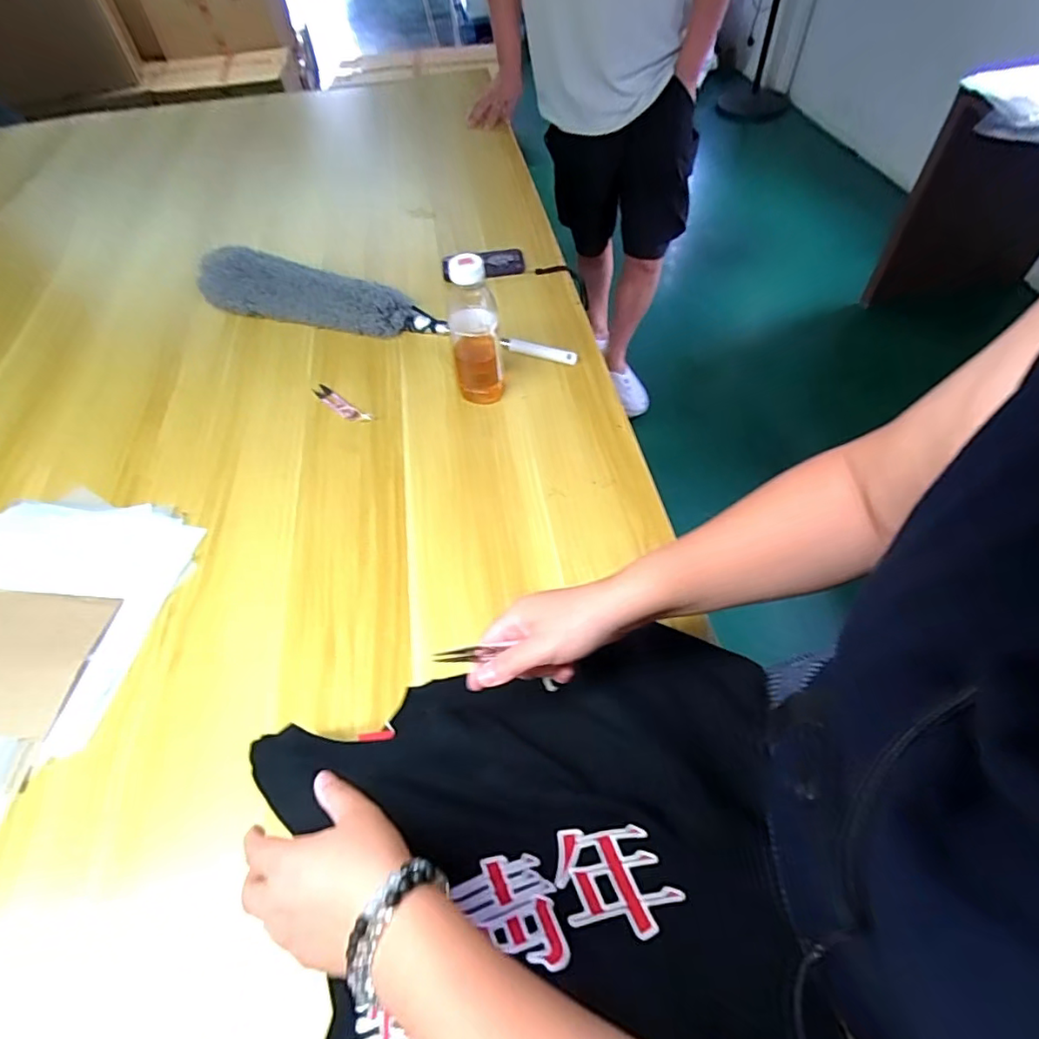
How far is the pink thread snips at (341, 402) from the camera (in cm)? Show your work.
Opposite edges: (316, 386), (367, 421)
Physical span ≈ 9.3 cm
Span in pixels = √((367 - 316)² + (421 - 386)²) = 62 px
Focal length ≈ 550 px
Depth = focal length · physical span / span in pixels = 550 · 9.3 / 62 = 82.5 cm
